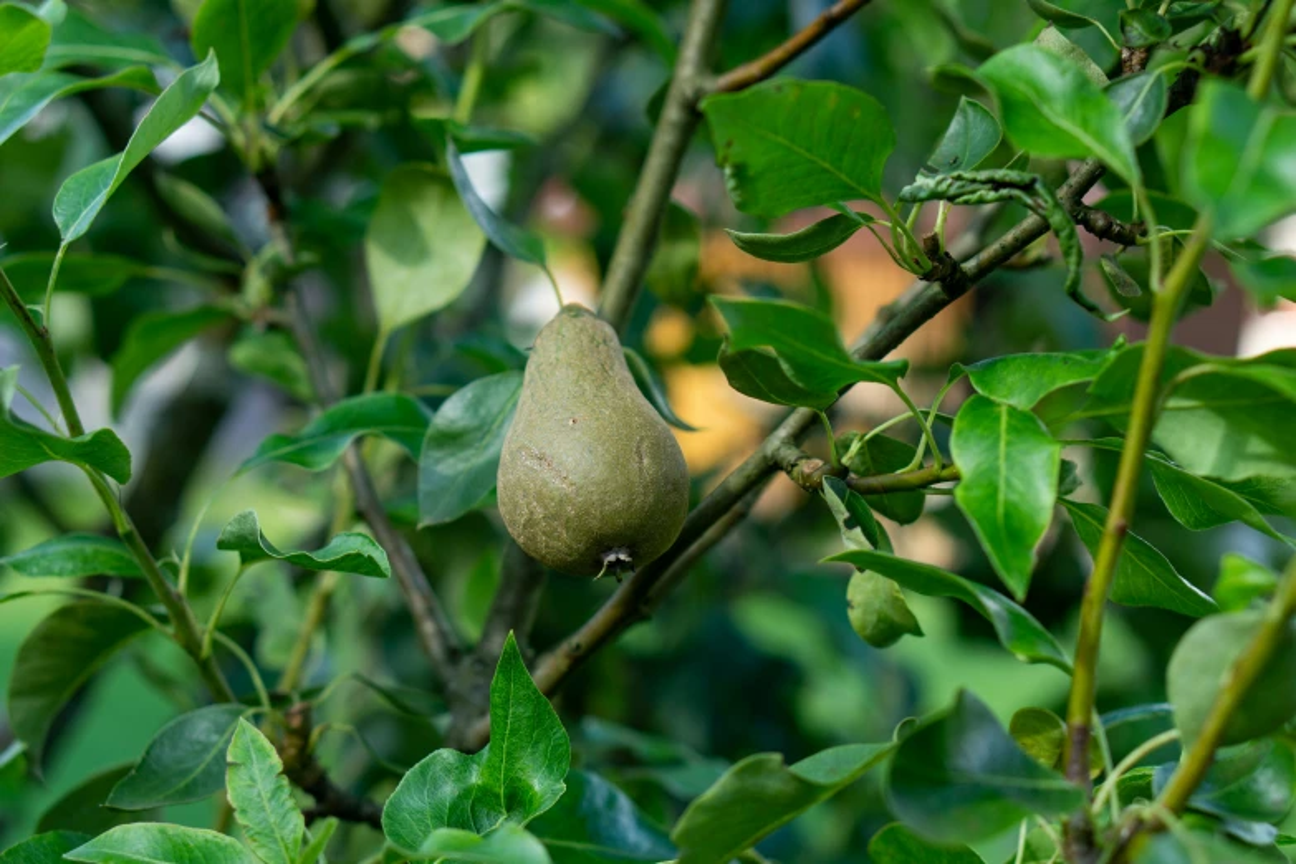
the leaf with serrated edge at (487,772) distance from lens: 57.3cm
sensor-to-spot at pixel (1161,368) distance: 49.5cm
the green pear depth (from camera): 59.8cm
distance camera to the spot at pixel (1041,727): 59.1cm
